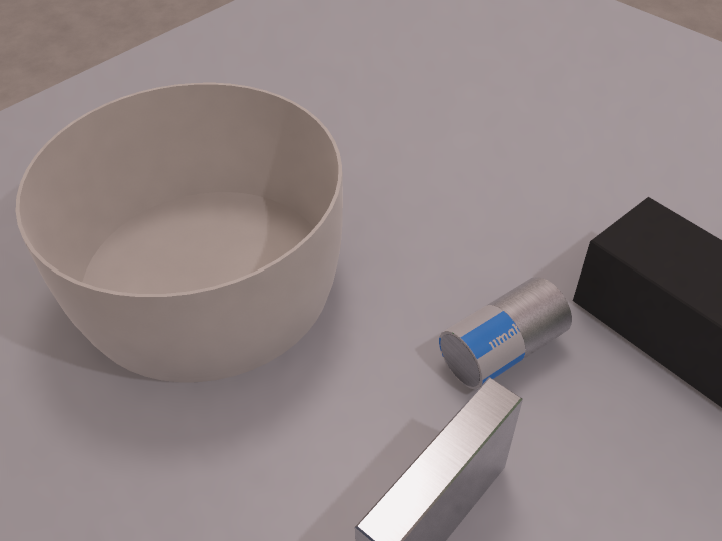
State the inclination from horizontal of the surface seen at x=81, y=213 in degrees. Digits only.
82

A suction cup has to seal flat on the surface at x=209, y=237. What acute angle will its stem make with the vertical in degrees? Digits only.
0

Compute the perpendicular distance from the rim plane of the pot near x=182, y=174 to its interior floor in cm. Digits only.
7.5

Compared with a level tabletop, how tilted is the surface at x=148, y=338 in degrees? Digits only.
87

